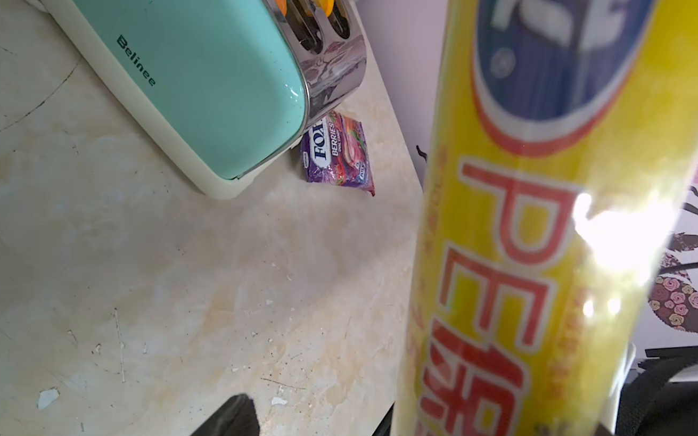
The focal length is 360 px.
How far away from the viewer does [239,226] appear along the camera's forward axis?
17.60 inches

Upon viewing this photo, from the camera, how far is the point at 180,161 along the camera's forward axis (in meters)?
0.394

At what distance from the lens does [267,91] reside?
313mm

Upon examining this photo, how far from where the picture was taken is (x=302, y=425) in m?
0.442

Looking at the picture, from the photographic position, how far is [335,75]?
0.357 meters

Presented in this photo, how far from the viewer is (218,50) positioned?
12.14 inches

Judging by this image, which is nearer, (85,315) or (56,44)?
(85,315)

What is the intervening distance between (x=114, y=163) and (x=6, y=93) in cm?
8.3

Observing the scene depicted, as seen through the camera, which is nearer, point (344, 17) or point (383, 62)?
point (344, 17)

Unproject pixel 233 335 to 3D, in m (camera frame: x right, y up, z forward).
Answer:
(-0.121, -0.119, 0.410)

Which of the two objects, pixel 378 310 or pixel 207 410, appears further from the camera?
pixel 378 310

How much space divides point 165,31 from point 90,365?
263 mm

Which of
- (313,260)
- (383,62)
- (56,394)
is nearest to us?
(56,394)

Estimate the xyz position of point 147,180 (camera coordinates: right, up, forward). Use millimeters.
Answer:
(-197, 35, 386)

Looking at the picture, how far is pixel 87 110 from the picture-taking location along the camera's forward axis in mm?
364

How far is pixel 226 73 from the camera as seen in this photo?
319mm

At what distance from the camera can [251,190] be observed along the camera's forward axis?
0.471 m

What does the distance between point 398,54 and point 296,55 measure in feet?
1.974

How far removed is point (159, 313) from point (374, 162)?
44.0cm

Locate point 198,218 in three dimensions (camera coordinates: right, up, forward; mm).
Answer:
(-160, 0, 414)

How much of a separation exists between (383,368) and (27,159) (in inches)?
18.91

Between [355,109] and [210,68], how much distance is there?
39.9cm

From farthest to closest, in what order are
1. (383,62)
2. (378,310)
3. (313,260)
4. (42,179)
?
(383,62)
(378,310)
(313,260)
(42,179)
